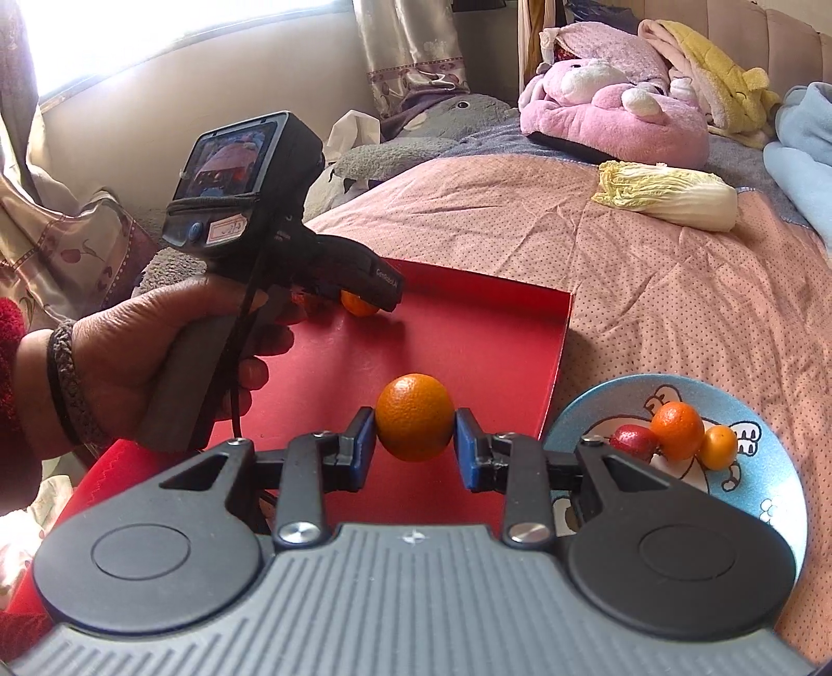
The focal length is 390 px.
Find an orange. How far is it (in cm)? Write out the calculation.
Pixel: (414, 409)
Edges: (415, 373), (415, 461)
Size in pixels = 461 − 373 = 88 px
True size ≈ 3.2 cm
Distance = focal length × true size ÷ size in pixels = 390 × 3.2 ÷ 88 = 14.2 cm
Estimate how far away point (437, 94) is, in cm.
131.2
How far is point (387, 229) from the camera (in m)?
0.48
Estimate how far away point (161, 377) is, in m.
0.17
